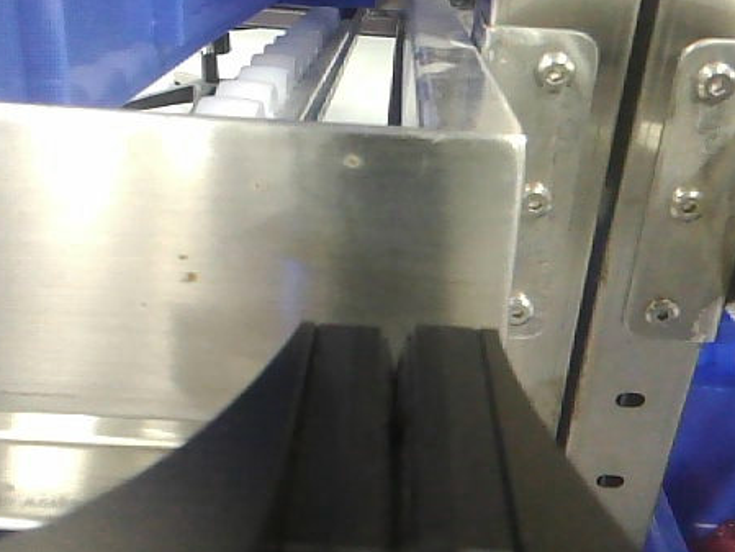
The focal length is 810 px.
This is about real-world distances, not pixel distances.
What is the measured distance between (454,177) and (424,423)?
0.061m

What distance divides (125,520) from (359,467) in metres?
0.026

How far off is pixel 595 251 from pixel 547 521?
253mm

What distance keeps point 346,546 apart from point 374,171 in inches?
3.27

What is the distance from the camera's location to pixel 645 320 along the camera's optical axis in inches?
12.79

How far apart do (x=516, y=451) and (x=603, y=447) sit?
0.291m

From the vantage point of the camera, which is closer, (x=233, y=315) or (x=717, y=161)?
(x=233, y=315)

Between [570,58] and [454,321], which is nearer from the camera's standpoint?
[454,321]

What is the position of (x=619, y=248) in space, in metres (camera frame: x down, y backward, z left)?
(-0.011, -0.311, -0.097)

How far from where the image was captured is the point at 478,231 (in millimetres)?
145

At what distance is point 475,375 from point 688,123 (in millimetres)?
211

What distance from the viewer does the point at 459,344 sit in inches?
4.71

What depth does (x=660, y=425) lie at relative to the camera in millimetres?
356

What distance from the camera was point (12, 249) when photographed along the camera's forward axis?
0.551 feet

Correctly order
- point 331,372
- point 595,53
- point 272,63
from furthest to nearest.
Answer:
point 272,63, point 595,53, point 331,372

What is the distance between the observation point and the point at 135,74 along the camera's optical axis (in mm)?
257

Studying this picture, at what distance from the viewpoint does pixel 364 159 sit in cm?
14.7

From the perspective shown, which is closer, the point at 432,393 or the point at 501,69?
the point at 432,393

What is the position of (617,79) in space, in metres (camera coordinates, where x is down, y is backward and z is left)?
(-0.067, -0.272, -0.086)

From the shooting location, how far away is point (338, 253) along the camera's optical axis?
0.153 metres

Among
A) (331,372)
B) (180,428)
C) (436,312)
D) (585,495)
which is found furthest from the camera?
(180,428)

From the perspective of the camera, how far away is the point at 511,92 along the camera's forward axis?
0.273 m

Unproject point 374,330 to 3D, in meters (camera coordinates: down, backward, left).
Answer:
(0.009, -0.133, -0.001)
